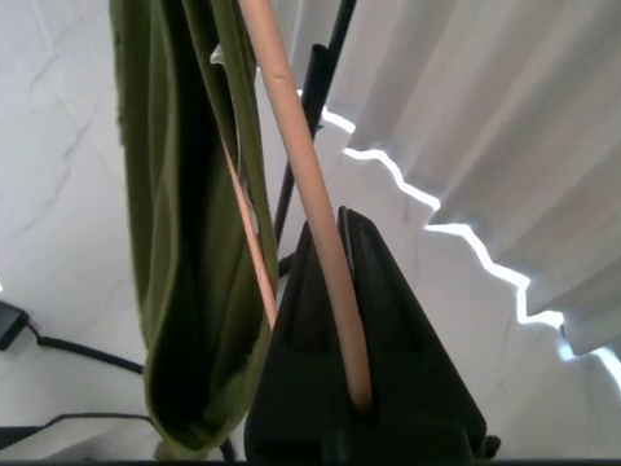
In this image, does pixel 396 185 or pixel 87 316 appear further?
pixel 396 185

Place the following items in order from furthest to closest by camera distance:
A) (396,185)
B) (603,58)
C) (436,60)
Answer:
(396,185), (436,60), (603,58)

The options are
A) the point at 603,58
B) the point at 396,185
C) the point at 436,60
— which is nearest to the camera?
the point at 603,58

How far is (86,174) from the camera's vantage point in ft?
4.180

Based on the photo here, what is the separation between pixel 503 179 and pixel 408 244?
34.4 centimetres

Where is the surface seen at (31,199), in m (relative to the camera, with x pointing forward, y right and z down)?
(1.173, -0.798, -0.095)

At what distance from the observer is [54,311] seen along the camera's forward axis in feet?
3.339

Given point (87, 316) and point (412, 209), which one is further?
point (412, 209)

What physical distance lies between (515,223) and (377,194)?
444mm

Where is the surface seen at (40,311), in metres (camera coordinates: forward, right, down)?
(1.011, -0.665, 0.193)

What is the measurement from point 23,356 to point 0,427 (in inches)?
6.08

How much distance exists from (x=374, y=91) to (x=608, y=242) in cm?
79.0

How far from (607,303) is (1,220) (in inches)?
65.68

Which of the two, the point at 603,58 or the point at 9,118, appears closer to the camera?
the point at 603,58

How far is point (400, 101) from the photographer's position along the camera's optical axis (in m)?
1.367

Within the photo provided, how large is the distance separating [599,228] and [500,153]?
316 millimetres

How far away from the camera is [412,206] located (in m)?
1.463

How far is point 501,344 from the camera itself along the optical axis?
48.80 inches

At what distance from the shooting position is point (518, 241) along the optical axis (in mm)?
1263

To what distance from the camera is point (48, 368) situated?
0.945 meters

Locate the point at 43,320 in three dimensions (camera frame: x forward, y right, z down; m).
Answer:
(1.000, -0.652, 0.213)

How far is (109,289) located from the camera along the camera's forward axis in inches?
42.52

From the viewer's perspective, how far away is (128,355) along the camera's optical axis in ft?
3.289
